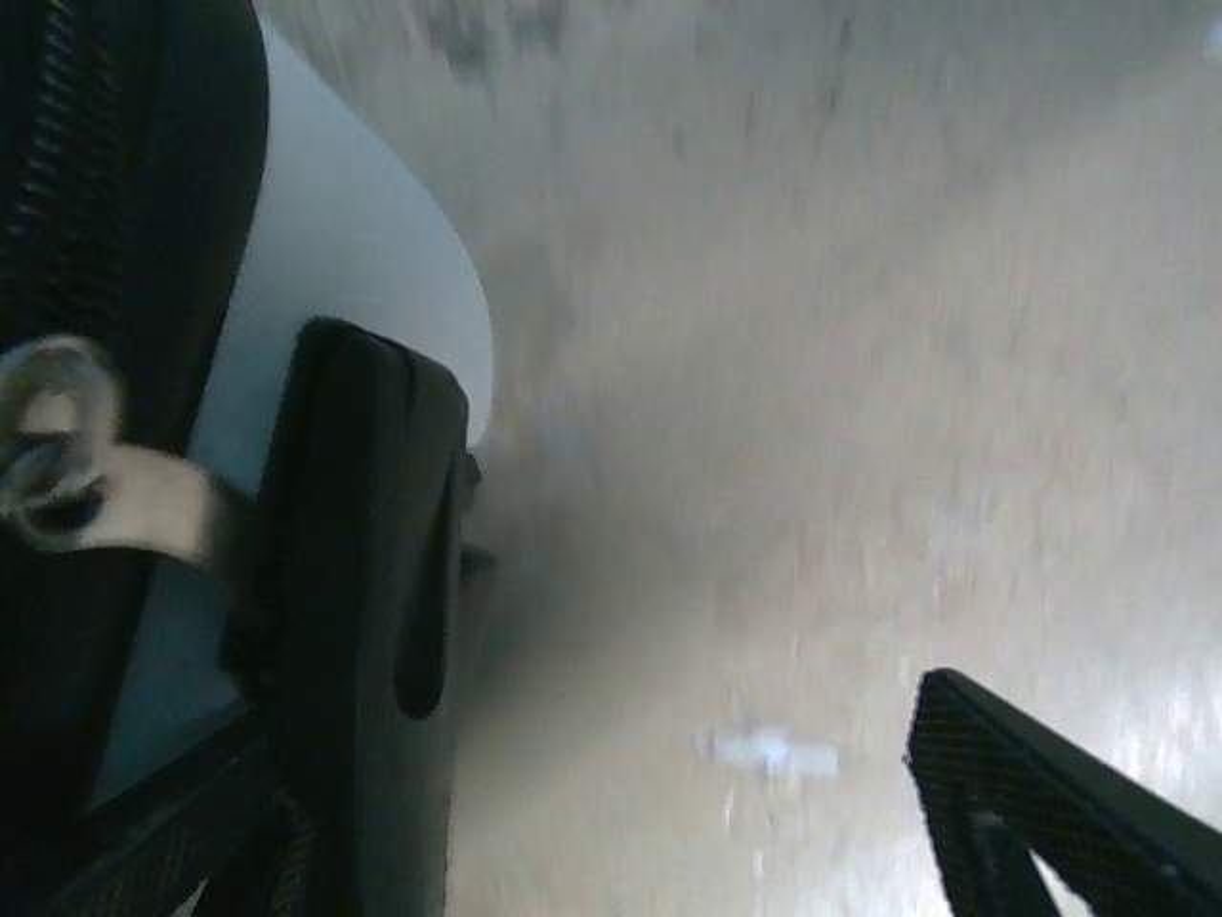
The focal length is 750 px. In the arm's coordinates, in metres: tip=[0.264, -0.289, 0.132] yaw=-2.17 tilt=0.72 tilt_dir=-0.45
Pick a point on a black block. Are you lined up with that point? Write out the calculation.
Black block: pixel (363, 574)
Where the gripper would land if it went straight down: (676, 678)
Offset right in the picture ≈ -0.024 m
Offset up in the picture ≈ 0.016 m
Picture right, in the arm's axes = (cos(yaw), sin(yaw)) = (cos(-2.17), sin(-2.17)) = (-0.564, -0.826)
Picture up, in the arm's axes = (-sin(yaw), cos(yaw)) = (0.826, -0.564)
Move = offset right * picture right + offset up * picture up = -0.024 * (-0.564, -0.826) + 0.016 * (0.826, -0.564) = (0.027, 0.011) m
Target = tip + move = (0.264, -0.289) + (0.027, 0.011) = (0.291, -0.278) m
Length of the move = sqrt(0.027^2 + 0.011^2) = 0.029 m
Lined up (within 0.02 m)? 0.029 >= 0.02, so no
